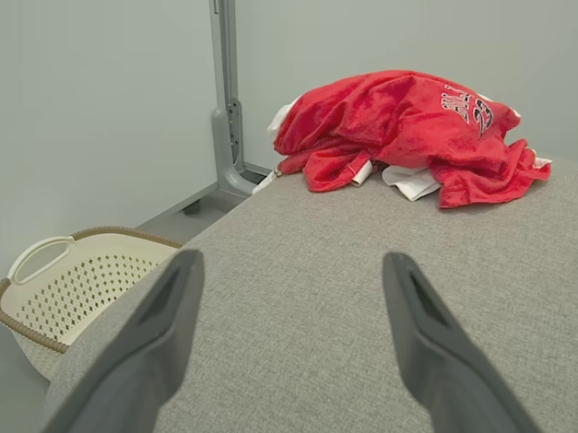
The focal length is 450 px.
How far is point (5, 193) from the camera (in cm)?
63.2
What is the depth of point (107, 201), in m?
0.790
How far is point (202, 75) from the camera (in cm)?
88.7
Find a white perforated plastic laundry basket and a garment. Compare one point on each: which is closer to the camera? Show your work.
White perforated plastic laundry basket: at (47, 303), depth ≈ 70.4 cm
Garment: at (404, 119), depth ≈ 39.1 cm
Comparison: 39.1 < 70.4
Closer: garment
